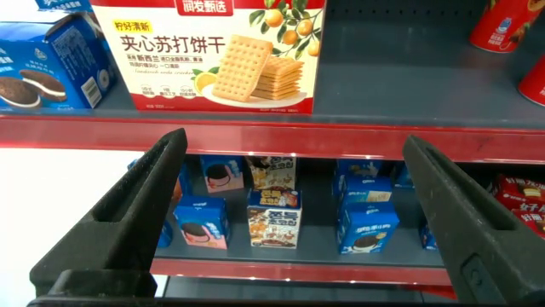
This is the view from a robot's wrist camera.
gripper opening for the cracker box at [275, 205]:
10.9 centimetres
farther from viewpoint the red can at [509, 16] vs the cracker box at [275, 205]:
The cracker box
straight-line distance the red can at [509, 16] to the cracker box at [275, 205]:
48.1 centimetres
